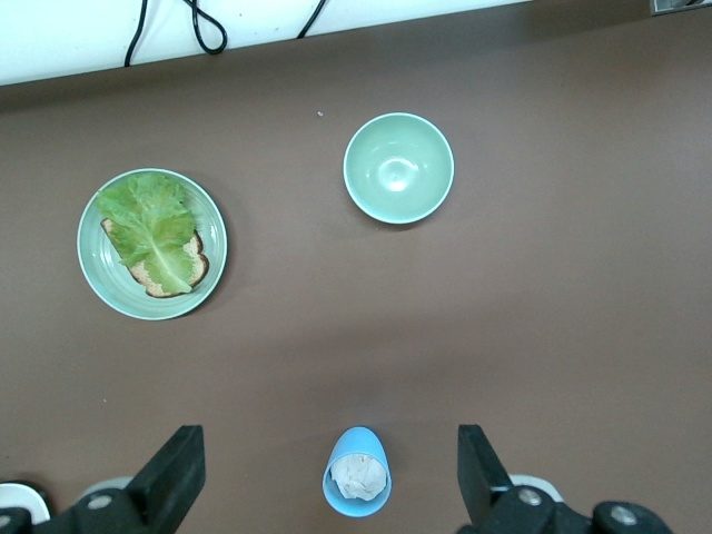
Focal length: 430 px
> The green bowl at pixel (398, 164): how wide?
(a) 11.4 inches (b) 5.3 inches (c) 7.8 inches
(b)
